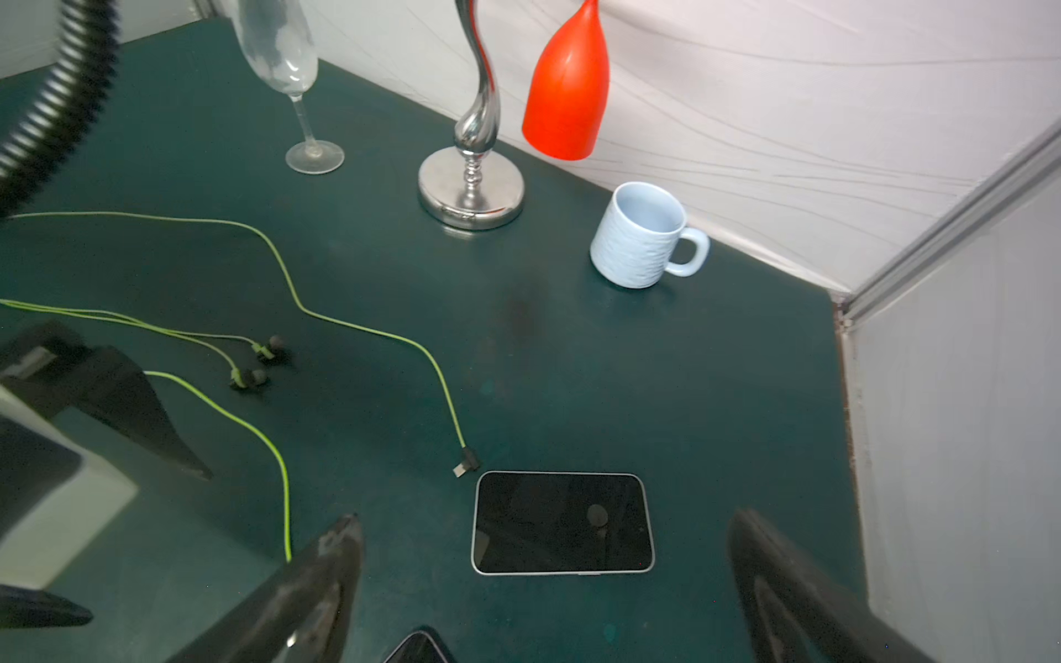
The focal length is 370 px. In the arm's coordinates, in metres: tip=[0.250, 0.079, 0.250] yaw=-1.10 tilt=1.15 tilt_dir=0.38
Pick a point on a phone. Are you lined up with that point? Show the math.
Phone: at (554, 521)
Spot straight below the gripper: (475, 609)
Offset right in the picture ≈ 0.060 m
Offset up in the picture ≈ 0.059 m
Picture right, in the arm's axes = (cos(yaw), sin(yaw)) = (cos(-1.10), sin(-1.10)) = (0.454, -0.891)
Picture up, in the arm's axes = (-sin(yaw), cos(yaw)) = (0.891, 0.454)
Move = offset right × picture right + offset up × picture up = 0.060 × (0.454, -0.891) + 0.059 × (0.891, 0.454) = (0.080, -0.027) m
Target = tip + move = (0.250, 0.079) + (0.080, -0.027) = (0.330, 0.052) m
Distance to move = √(0.080² + (-0.027)²) = 0.084 m
Lined up (within 0.02 m)? 0.084 ≥ 0.02, so no
